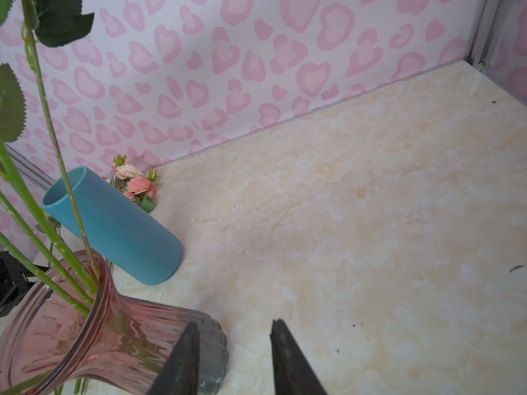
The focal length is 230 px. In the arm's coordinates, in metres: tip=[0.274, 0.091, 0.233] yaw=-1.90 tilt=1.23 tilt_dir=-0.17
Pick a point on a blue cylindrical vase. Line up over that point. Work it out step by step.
Blue cylindrical vase: at (114, 227)
Spot straight below the gripper: (318, 386)
Error right in the picture ≈ -0.214 m
Error up in the picture ≈ 0.165 m
Picture right, in the arm's axes = (cos(yaw), sin(yaw)) = (cos(-1.90), sin(-1.90)) = (-0.323, -0.946)
Picture up, in the arm's axes = (-sin(yaw), cos(yaw)) = (0.946, -0.323)
Move = error right × picture right + error up × picture up = -0.214 × (-0.323, -0.946) + 0.165 × (0.946, -0.323) = (0.225, 0.149) m
New position = tip + move = (0.274, 0.091) + (0.225, 0.149) = (0.499, 0.240) m
Length of the move = √(0.225² + 0.149²) = 0.270 m
Already lined up (within 0.02 m)? 0.270 ≥ 0.02, so no
